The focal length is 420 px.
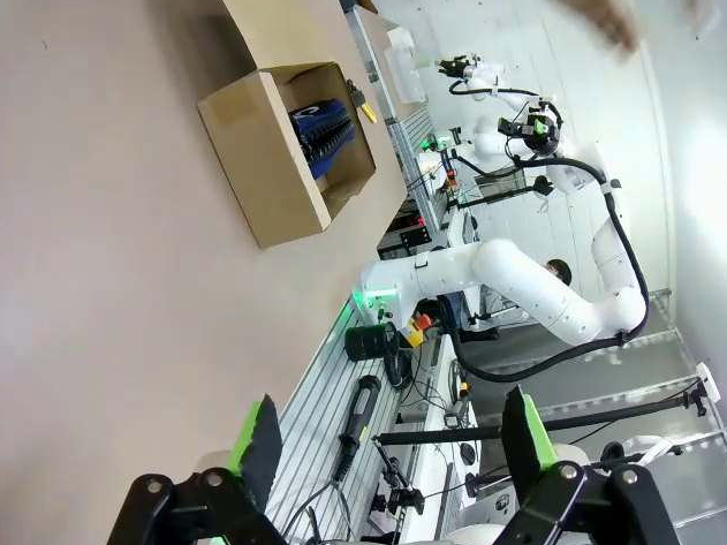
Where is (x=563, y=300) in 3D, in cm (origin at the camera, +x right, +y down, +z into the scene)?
(45.2, 6.1, 86.8)

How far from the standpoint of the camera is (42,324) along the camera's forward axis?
8.61 inches

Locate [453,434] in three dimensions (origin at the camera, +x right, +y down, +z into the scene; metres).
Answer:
(0.157, 0.283, 0.680)

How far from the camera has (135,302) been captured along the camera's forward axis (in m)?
0.298

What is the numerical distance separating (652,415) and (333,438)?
292.0 cm

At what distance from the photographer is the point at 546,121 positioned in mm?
911

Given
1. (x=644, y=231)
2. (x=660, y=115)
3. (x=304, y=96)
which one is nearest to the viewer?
(x=304, y=96)

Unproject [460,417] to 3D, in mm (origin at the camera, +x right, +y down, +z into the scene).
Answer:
(293, 439, 1191)

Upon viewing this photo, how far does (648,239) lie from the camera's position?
10.636 feet

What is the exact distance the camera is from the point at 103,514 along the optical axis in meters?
0.219

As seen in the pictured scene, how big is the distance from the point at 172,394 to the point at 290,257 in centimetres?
25.5

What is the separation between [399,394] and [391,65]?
1.513m

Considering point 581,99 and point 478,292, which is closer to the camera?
point 478,292

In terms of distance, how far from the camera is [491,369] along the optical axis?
11.919 feet

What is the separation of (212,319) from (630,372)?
11.589 feet

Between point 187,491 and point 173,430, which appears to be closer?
point 187,491

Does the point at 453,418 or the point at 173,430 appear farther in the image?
the point at 453,418

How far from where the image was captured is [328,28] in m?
0.813

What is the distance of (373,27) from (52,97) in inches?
74.72

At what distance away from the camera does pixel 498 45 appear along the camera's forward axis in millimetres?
2874

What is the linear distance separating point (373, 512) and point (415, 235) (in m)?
1.548

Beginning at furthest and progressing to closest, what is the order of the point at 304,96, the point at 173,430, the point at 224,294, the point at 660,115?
the point at 660,115 → the point at 304,96 → the point at 224,294 → the point at 173,430

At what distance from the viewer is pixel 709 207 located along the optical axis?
223.0 cm
